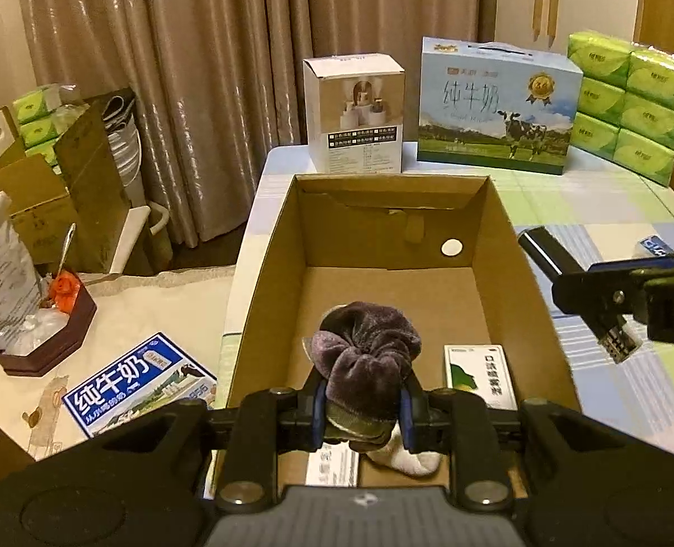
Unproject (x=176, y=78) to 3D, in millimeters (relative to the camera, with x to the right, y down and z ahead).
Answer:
(-606, -721, 1355)

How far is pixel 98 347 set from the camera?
0.79 m

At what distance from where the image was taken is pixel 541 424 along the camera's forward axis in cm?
8.0

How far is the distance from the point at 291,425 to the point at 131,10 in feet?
5.22

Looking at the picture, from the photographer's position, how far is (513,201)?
2.019 ft

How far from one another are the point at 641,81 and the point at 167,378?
0.98m

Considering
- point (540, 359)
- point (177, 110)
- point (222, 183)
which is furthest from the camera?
point (222, 183)

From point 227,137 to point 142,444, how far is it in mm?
1682

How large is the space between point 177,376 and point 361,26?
1.29m

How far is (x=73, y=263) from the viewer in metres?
0.95

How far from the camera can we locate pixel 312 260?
513mm

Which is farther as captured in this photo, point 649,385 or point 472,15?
point 472,15

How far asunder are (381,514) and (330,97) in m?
0.59

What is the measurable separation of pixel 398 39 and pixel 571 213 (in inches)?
41.44

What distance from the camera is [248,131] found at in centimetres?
156.6

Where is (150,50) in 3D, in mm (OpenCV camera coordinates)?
(-693, -807, 1264)

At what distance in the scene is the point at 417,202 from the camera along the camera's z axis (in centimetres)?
44.2

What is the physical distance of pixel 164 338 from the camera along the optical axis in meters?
0.69

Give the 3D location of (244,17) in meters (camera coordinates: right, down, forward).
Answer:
(-0.340, -0.903, 1.258)

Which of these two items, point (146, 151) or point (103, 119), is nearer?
point (103, 119)

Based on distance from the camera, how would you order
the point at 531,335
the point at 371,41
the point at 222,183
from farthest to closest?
the point at 222,183 → the point at 371,41 → the point at 531,335

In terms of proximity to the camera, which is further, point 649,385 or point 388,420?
point 649,385

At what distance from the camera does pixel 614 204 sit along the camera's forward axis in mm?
601
